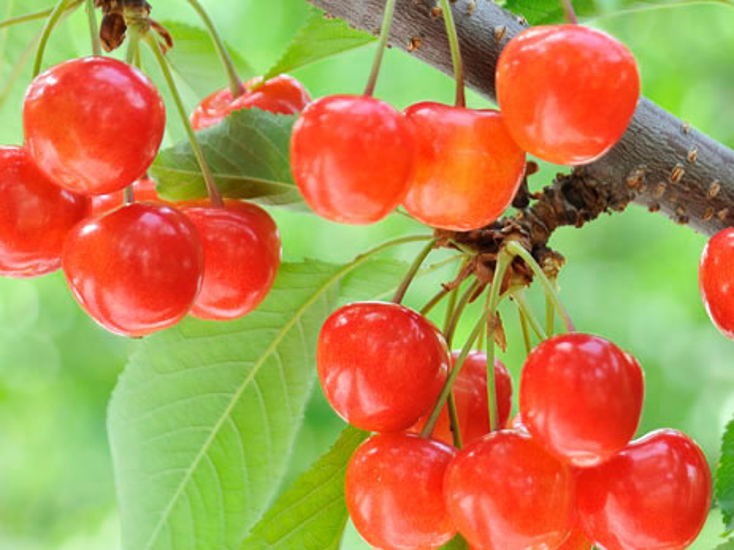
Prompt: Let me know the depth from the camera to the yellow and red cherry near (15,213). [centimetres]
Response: 26.8

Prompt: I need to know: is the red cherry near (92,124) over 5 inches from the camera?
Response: yep

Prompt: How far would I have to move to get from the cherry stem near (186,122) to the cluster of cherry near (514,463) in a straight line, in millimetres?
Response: 76

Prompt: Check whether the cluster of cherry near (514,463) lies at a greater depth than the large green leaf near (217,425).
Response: nope

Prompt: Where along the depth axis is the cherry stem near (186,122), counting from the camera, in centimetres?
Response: 27.0

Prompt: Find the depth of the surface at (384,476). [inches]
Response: 10.6

